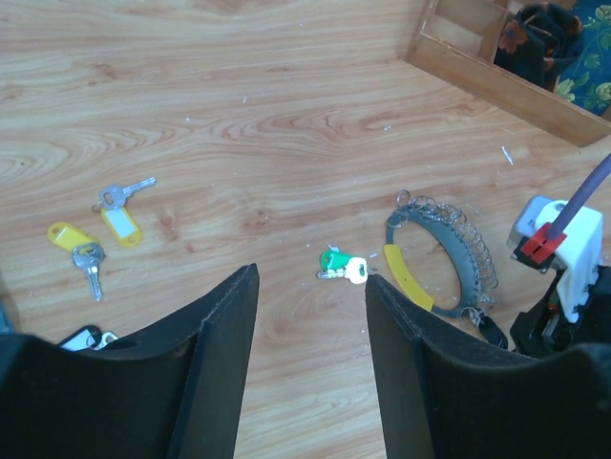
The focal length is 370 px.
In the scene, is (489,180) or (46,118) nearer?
(46,118)

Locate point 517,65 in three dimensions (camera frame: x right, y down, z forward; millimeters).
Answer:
(236, -191, 421)

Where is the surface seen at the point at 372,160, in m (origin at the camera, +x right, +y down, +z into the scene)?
(0.069, -0.082, 0.421)

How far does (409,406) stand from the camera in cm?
8.0

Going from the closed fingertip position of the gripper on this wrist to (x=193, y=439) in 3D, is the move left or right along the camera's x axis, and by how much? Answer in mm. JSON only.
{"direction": "left", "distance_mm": 23}

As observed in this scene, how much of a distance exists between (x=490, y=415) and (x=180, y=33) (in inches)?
18.63

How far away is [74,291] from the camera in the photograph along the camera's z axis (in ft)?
1.106

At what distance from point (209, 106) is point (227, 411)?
36.2 cm

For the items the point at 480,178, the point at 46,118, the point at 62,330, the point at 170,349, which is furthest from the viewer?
the point at 480,178

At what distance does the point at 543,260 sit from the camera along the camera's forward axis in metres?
0.245

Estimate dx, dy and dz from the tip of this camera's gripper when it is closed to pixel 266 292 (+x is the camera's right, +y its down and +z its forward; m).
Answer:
(-0.043, 0.040, 0.218)

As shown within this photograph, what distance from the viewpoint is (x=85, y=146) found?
36.8 centimetres

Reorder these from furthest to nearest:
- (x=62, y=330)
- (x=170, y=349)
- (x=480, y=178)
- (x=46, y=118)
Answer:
(x=480, y=178) > (x=46, y=118) > (x=62, y=330) > (x=170, y=349)

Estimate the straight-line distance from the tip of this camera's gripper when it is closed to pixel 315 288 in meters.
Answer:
0.231

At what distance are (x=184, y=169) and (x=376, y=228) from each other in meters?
0.210

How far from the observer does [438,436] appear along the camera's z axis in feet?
0.218

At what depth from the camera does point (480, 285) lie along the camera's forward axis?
407 millimetres

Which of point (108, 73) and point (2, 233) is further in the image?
point (108, 73)

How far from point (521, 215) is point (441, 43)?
10.12 inches

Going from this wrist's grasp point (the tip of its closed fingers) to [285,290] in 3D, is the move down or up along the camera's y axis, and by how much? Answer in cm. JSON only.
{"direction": "down", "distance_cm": 3.8}

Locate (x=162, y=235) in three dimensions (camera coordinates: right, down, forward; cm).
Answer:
(-14.5, 0.3, 36.2)

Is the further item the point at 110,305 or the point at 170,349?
the point at 110,305

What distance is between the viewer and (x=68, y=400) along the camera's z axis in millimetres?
41

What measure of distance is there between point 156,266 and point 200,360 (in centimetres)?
30.5

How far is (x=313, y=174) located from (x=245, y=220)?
0.292 ft

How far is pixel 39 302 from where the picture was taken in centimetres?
33.0

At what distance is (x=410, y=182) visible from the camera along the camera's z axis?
1.390ft
